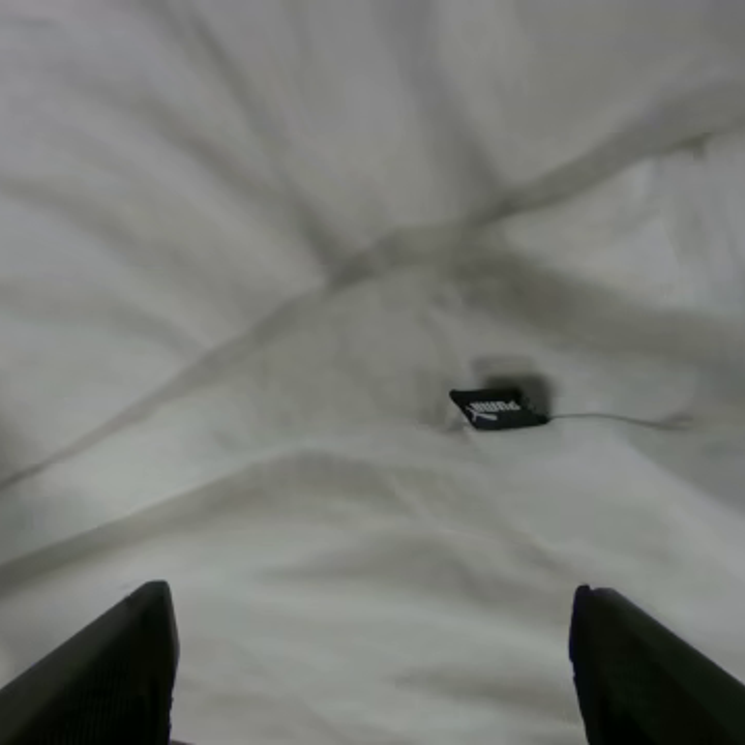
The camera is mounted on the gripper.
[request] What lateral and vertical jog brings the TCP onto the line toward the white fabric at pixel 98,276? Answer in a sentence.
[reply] The end effector points straight at the white fabric at pixel 98,276 after shifting 9.1 centimetres to the left and 1.1 centimetres up.
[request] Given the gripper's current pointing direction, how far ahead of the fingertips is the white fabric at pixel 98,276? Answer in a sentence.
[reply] Counting only the direction the gripper points, the white fabric at pixel 98,276 is ahead of the jaw tips by 12.9 centimetres.
